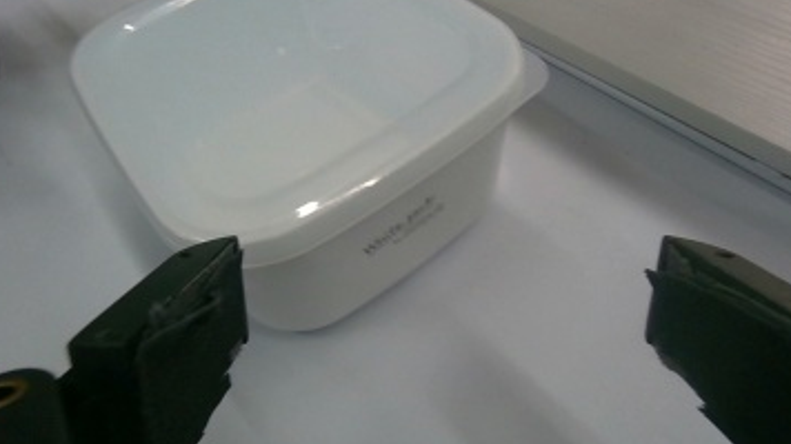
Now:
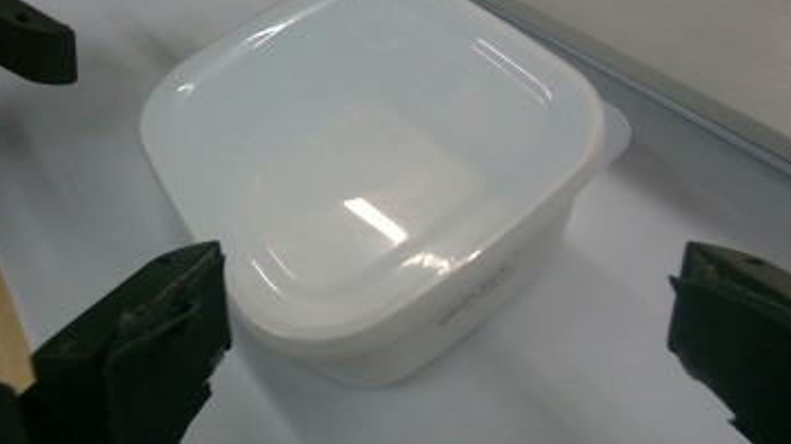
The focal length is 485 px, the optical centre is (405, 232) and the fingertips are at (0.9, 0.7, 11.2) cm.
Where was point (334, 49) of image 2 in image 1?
[266, 4]
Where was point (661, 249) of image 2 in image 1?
[591, 212]
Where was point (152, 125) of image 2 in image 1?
[86, 64]
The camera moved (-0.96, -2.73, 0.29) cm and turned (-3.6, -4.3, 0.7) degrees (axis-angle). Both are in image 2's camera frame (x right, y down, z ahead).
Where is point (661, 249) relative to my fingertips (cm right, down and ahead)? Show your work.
Match in image 1: (591, 212)
Lens distortion: small
Without the rotation = (591, 212) rotated by (3.6, 4.3, -0.7) degrees = (635, 178)
Parallax in y = 178 - 249 = -71 px
Pixels from centre = 178 - 232 = -54 px
Depth = (focal length * move down - pixels from centre * move ahead) / parallax = (485 * (-2.73) - (-54) * 0.29) / (-71) = (-1324.05 - (-15.66)) / (-71) = -1308.39 / (-71) = 18.4 cm
Right of the camera = (x - centre x) * depth / focal length = (661 - 405) * 18.4 / 485 = 9.7 cm
Down from the camera = (y - centre y) * depth / focal length = (249 - 232) * 18.4 / 485 = 0.6 cm
From the fingertips = (right, down, depth) - fingertips = (9.7, 0.6, 18.4) - (0.9, 0.7, 11.2) = (8.8, -0.1, 7.2) cm
Between the fingers? no
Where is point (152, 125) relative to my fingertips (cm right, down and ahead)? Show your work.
Match in image 1: (86, 64)
Lens distortion: small
Without the rotation = (86, 64) rotated by (3.6, 4.3, -0.7) degrees = (127, 41)
Parallax in y = 41 - 125 = -84 px
Pixels from centre = 41 - 232 = -191 px
Depth = (focal length * move down - pixels from centre * move ahead) / parallax = (485 * (-2.73) - (-191) * 0.29) / (-84) = (-1324.05 - (-55.39)) / (-84) = -1268.66 / (-84) = 15.1 cm
Right of the camera = (x - centre x) * depth / focal length = (152 - 405) * 15.1 / 485 = -7.9 cm
Down from the camera = (y - centre y) * depth / focal length = (125 - 232) * 15.1 / 485 = -3.3 cm
From the fingertips = (right, down, depth) - fingertips = (-7.9, -3.3, 15.1) - (0.9, 0.7, 11.2) = (-8.8, -4.0, 3.9) cm
Between the fingers? no
